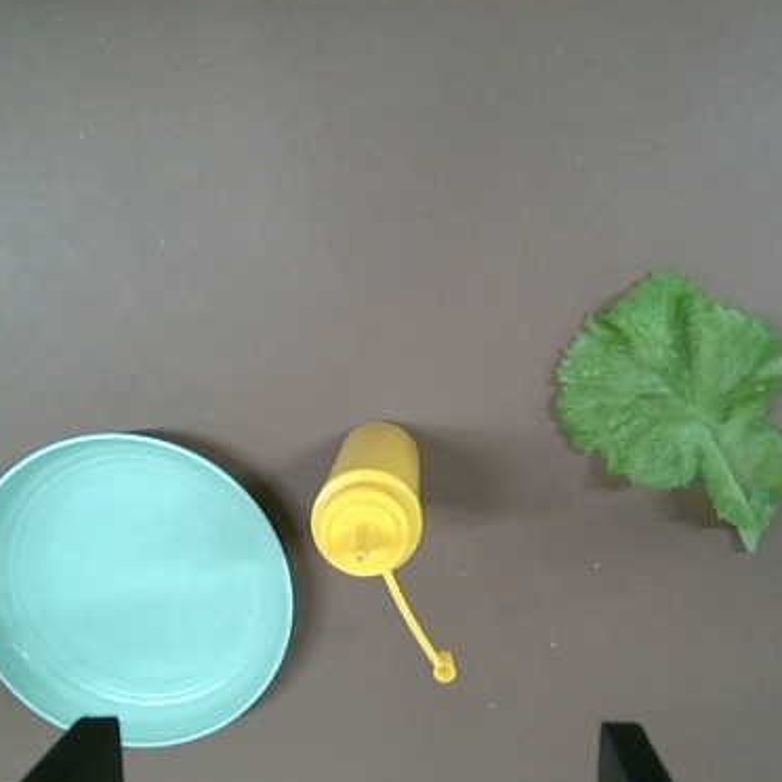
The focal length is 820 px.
gap between jaw tips and the lettuce leaf at x=673, y=392 in centimetres?
About 34.5 cm.
